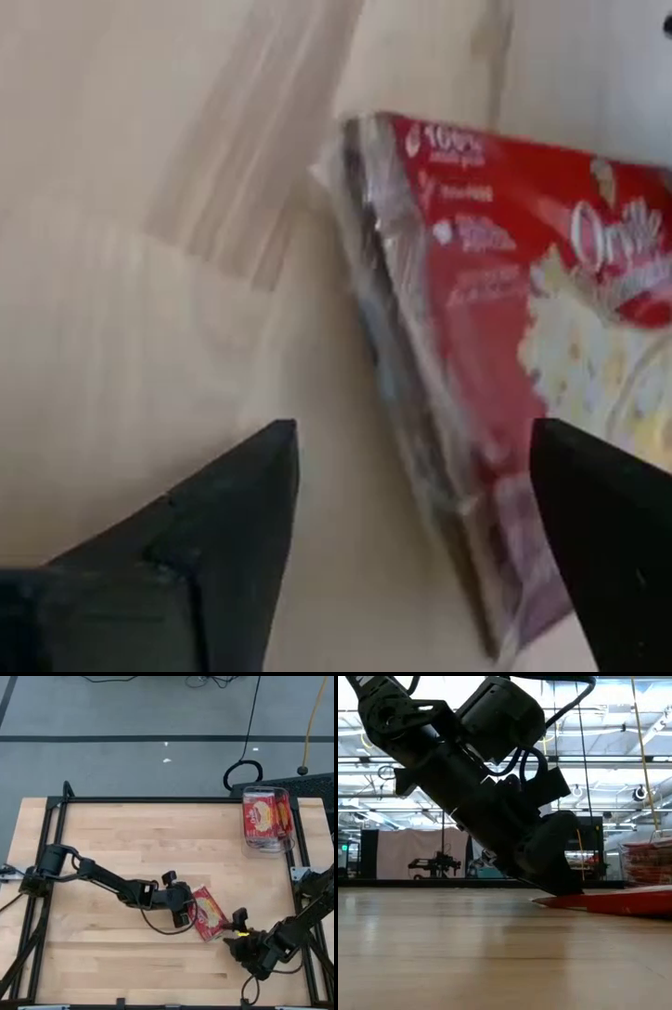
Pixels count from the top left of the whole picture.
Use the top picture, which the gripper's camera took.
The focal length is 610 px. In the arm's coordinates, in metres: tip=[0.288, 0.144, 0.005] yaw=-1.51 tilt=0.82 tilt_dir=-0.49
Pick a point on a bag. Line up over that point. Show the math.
Bag: pixel (573, 355)
Going straight down, the gripper lands at: (361, 452)
Offset right in the picture ≈ 0.053 m
Offset up in the picture ≈ 0.025 m
Picture right, in the arm's axes = (cos(yaw), sin(yaw)) = (cos(-1.51), sin(-1.51)) = (0.061, -0.998)
Picture up, in the arm's axes = (-sin(yaw), cos(yaw)) = (0.998, 0.061)
Move = offset right × picture right + offset up × picture up = 0.053 × (0.061, -0.998) + 0.025 × (0.998, 0.061) = (0.028, -0.051) m
New position = tip + move = (0.288, 0.144) + (0.028, -0.051) = (0.316, 0.093) m
Length of the move = √(0.028² + (-0.051)²) = 0.058 m
Lined up to begin with (within 0.02 m)? 0.058 ≥ 0.02, so no
